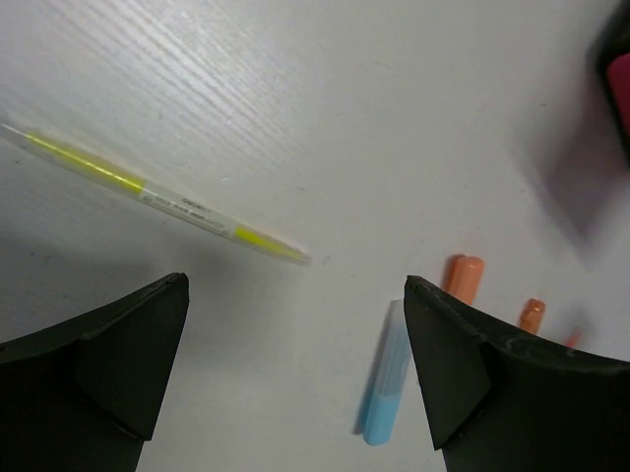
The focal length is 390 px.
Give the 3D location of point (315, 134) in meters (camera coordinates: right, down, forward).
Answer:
(0.004, -0.057, 0.208)

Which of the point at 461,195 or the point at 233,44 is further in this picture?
the point at 461,195

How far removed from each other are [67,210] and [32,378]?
0.379ft

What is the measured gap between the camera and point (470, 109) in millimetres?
258

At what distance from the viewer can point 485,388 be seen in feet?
0.261

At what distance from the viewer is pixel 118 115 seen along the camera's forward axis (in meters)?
0.161

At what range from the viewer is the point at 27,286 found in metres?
0.165

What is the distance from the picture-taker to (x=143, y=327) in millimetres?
111

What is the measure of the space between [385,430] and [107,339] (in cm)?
26.1

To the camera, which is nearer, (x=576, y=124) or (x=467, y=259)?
(x=467, y=259)

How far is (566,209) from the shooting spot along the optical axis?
0.358 m

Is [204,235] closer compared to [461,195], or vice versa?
[204,235]

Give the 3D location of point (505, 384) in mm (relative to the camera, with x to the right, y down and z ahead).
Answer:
(37, 27, 72)

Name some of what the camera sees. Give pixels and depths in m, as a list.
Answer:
- thin yellow pen [157,195]: 0.179 m
- light blue marker [387,388]: 0.285 m

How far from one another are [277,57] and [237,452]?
0.790ft

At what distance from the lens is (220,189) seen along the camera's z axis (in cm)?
19.2

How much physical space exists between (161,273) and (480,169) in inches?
9.01

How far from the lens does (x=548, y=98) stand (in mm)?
294
